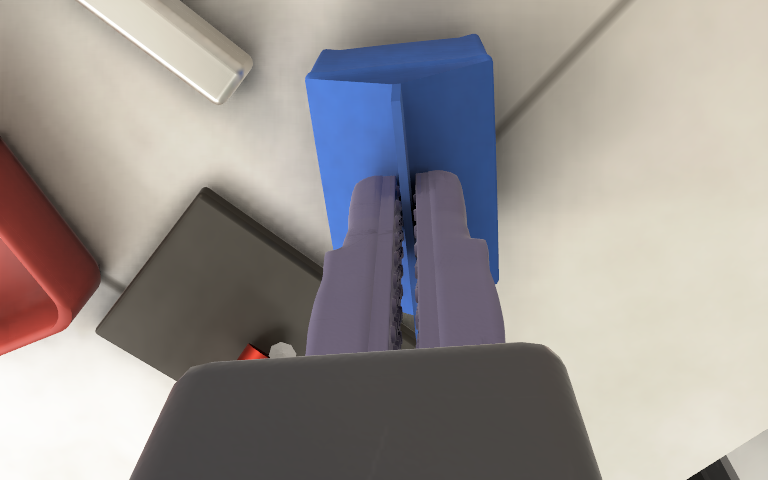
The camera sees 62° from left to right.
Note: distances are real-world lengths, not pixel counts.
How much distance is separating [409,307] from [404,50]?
2.85 inches

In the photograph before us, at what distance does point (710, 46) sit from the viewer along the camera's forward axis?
0.198m

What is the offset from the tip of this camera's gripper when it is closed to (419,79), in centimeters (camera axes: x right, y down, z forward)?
(0.2, -2.9, -1.3)

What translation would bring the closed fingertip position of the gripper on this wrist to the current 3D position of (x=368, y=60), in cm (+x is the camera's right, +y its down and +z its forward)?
(-1.1, -3.9, 0.5)

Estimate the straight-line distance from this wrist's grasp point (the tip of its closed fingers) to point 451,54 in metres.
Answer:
0.041

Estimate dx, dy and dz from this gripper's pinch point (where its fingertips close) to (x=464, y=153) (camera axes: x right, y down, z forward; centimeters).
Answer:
(1.5, -1.3, 0.2)

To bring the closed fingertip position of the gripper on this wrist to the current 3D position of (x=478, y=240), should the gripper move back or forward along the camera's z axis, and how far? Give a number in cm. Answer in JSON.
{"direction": "back", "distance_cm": 4.0}

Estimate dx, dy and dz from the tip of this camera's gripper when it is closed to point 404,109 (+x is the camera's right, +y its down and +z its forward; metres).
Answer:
(-0.001, -0.022, -0.012)

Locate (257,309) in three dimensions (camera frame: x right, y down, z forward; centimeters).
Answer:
(-4.8, 2.6, 24.2)

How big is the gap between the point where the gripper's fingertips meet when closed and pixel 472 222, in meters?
0.023

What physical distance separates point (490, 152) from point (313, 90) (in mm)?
50

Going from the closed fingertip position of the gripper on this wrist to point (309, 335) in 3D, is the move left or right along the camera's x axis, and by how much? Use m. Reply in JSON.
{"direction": "left", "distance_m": 0.019}

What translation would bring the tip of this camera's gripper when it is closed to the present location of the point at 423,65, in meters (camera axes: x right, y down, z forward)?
(0.004, -0.035, -0.004)

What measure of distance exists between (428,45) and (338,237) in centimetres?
6.0

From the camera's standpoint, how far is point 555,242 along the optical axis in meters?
0.233

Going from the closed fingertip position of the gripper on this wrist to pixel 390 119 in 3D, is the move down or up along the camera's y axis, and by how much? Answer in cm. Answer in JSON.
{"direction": "up", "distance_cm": 2.0}

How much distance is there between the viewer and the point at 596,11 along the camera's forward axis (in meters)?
0.194

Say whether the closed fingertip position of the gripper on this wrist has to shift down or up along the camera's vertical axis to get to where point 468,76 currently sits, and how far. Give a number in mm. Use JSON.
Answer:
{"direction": "up", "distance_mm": 31}

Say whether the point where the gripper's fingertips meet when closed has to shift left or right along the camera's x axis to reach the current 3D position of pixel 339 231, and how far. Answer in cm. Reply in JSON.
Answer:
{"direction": "left", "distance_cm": 1.9}

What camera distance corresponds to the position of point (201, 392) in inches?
1.91
